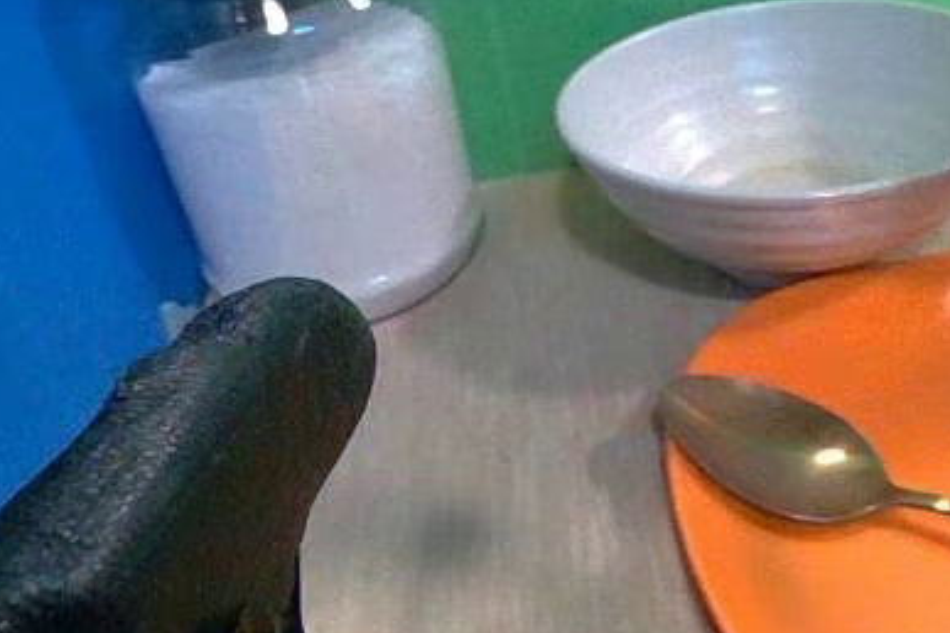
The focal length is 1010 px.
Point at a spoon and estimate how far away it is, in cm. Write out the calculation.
Location: (791, 457)
Opposite edges: (809, 522), (851, 428)
Apparent span = √((851 − 809)² + (522 − 428)²) = 103 px
Actual span ≈ 2.6 cm
Distance = focal length × actual span / apparent span = 1010 × 2.6 / 103 = 25.5 cm
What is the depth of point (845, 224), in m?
0.279
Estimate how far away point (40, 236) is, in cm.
28.2
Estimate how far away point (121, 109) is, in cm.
33.3
